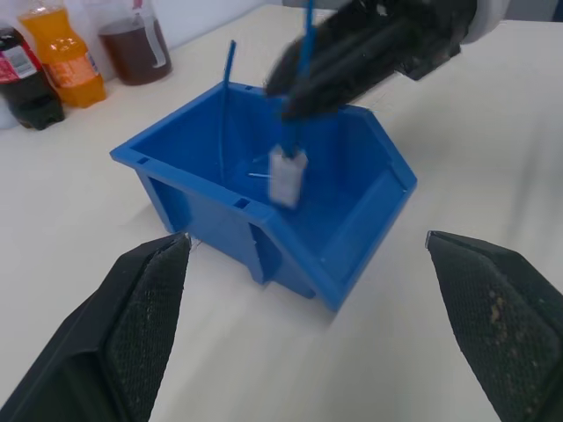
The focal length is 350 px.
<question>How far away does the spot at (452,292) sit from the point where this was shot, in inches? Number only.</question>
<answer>3.5</answer>
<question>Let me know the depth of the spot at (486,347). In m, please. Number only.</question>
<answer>0.075</answer>
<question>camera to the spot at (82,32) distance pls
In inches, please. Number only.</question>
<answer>20.2</answer>
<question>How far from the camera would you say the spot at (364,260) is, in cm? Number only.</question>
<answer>21.1</answer>
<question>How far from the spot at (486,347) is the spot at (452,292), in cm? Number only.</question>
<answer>1.7</answer>
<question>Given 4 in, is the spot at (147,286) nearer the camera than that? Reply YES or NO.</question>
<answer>YES</answer>
